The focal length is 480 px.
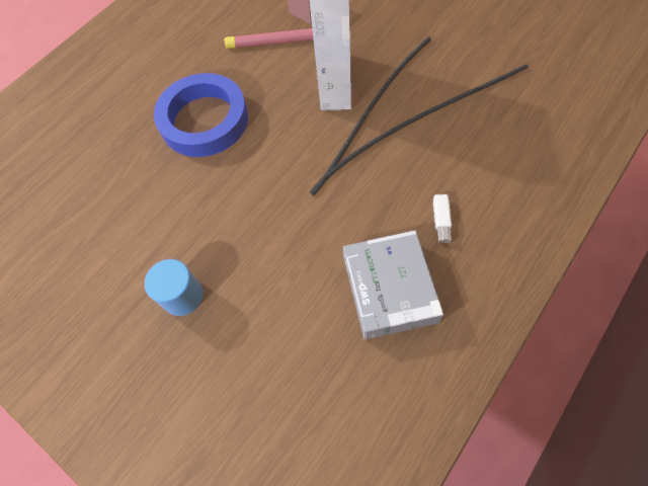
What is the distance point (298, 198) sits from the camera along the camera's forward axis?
53.9cm

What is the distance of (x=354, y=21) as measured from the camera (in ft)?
2.145

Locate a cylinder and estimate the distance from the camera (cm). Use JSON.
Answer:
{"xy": [173, 287], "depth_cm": 45.2}

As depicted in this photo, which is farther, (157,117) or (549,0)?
(549,0)

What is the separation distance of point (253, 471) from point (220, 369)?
96 millimetres

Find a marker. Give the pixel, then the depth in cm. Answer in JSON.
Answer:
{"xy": [268, 38], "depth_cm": 63.4}

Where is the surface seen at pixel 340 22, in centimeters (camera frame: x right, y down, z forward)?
(1.6, -21.7, 47.6)

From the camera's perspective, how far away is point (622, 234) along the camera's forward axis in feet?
3.877

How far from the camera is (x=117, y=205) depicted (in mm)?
551

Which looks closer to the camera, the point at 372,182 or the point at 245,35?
the point at 372,182

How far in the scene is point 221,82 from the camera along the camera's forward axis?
0.589m

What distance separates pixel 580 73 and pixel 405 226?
0.305m

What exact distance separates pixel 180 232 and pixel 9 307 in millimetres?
190

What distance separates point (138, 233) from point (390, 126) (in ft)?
1.031

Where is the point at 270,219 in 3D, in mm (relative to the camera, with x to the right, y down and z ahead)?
(-58, -26, 530)

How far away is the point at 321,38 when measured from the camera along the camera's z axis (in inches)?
19.43

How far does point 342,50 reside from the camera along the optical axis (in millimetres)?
506

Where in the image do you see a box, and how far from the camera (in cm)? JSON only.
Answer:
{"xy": [391, 285], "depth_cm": 45.8}

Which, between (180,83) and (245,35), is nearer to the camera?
(180,83)

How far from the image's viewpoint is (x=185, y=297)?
45.9 centimetres
